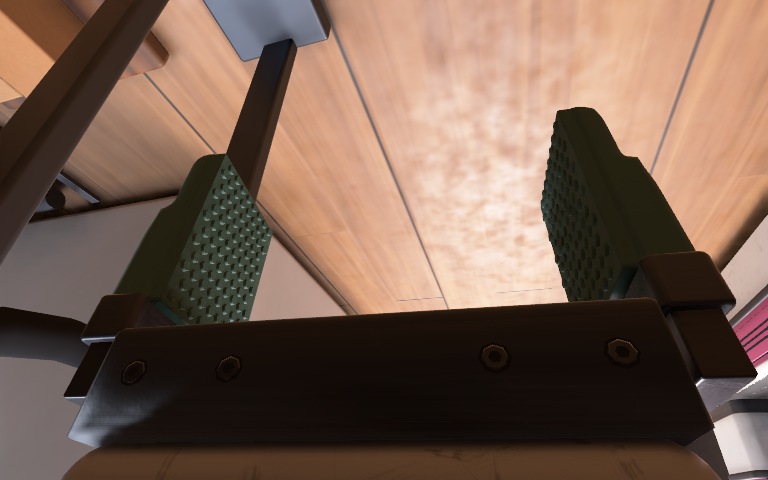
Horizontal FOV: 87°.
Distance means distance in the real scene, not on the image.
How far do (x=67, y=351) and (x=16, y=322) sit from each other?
29 mm

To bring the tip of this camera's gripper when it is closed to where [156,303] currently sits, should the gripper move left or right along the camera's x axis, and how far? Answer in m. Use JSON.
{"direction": "left", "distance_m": 0.053}

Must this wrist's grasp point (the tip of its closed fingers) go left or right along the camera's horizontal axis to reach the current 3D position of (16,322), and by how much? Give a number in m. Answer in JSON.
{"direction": "left", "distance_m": 0.168}

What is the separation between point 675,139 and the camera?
0.619 m

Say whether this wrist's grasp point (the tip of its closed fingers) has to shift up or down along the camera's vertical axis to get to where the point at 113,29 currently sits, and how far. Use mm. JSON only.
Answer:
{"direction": "up", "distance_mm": 107}

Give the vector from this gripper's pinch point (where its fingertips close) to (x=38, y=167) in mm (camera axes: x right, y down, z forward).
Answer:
(-164, -15, 61)

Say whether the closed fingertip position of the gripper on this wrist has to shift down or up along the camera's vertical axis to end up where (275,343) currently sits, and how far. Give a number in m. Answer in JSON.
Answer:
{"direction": "down", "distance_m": 0.036}

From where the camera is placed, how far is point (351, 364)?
0.212ft

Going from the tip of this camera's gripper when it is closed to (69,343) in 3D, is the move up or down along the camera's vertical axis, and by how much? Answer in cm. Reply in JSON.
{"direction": "down", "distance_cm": 7.1}

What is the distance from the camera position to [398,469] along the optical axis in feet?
0.176

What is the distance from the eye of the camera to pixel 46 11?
434 mm

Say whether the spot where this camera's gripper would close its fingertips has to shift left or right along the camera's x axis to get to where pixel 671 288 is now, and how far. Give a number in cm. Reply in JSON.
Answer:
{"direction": "right", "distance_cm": 4.6}

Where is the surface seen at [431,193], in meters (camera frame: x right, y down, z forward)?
(0.088, -0.086, 0.754)

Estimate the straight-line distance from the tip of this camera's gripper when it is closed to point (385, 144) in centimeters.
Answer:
54.3

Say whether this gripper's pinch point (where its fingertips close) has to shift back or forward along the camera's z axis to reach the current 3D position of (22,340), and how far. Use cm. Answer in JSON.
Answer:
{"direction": "forward", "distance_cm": 5.5}

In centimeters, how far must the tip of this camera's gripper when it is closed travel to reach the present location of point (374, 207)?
67.0

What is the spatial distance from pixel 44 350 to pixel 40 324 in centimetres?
1.3

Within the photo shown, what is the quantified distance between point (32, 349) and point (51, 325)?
12 mm

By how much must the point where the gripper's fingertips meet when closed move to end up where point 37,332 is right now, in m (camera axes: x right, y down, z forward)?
(-0.164, 0.062, 0.060)

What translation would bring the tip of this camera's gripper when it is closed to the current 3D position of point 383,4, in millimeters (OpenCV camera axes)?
(-3, -254, 341)
